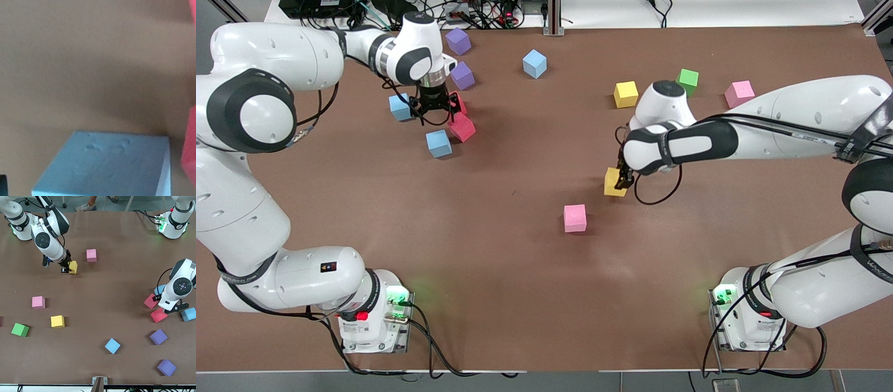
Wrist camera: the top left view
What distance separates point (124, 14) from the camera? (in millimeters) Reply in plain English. 198 millimetres or so.
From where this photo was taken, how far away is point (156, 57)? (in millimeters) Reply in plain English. 202 millimetres, roughly.
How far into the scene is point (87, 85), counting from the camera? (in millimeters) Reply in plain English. Roughly 224 millimetres.
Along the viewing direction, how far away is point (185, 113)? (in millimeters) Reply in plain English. The camera is 212 millimetres from point (185, 113).
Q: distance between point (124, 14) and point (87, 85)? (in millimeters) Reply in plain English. approx 50 millimetres
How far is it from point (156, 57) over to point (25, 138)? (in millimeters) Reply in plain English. Somewhere around 108 millimetres.
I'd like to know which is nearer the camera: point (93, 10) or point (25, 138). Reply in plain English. That would be point (93, 10).
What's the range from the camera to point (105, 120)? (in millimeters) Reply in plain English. Depth: 231 millimetres.
